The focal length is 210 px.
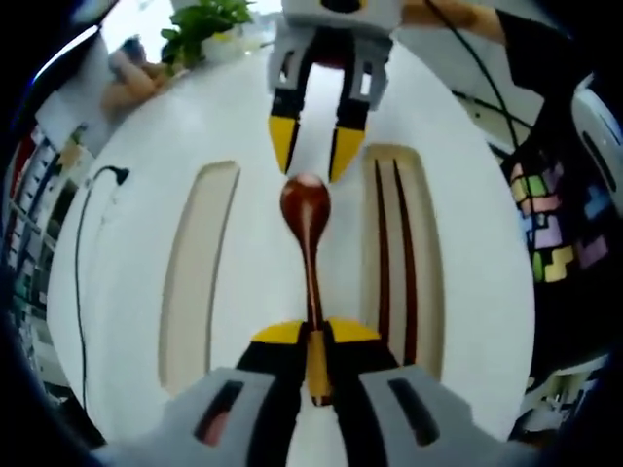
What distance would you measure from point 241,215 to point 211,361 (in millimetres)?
126

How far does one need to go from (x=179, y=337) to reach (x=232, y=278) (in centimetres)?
7.4

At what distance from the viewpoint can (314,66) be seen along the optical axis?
327 millimetres

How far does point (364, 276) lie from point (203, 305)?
0.126 m

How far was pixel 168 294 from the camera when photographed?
141 mm

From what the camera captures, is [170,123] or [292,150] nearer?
[292,150]

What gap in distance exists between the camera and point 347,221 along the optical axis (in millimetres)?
156

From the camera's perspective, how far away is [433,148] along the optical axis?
0.185 m

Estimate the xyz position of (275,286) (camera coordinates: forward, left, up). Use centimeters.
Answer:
(13.9, 2.9, -3.9)

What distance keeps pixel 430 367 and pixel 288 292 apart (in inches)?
4.50

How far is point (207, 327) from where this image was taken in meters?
0.128

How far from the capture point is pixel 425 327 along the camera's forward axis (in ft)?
0.370

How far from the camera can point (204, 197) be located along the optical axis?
0.608 ft

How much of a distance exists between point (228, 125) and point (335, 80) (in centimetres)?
19.6

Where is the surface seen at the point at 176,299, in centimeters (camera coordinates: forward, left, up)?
(13.9, 12.2, -5.9)

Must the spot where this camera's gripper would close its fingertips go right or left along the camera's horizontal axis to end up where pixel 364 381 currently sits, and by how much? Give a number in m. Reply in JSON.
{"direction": "right", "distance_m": 0.018}

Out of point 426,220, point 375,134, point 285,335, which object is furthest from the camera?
point 375,134

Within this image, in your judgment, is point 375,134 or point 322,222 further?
point 375,134

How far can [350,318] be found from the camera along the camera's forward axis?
0.124 meters

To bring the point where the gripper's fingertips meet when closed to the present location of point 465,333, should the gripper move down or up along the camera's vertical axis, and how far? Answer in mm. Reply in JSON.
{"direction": "down", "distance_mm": 24}

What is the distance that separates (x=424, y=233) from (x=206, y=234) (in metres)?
0.185

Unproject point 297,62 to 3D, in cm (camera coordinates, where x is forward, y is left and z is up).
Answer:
(11.2, 1.4, 12.5)

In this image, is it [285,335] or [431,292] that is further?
[431,292]

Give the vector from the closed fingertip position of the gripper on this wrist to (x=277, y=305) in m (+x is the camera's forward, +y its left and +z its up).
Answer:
(0.009, 0.024, -0.001)

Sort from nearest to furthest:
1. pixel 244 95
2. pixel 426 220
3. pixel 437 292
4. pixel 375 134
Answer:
pixel 437 292, pixel 426 220, pixel 375 134, pixel 244 95

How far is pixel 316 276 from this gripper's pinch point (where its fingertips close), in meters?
0.023

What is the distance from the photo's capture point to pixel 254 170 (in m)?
0.192
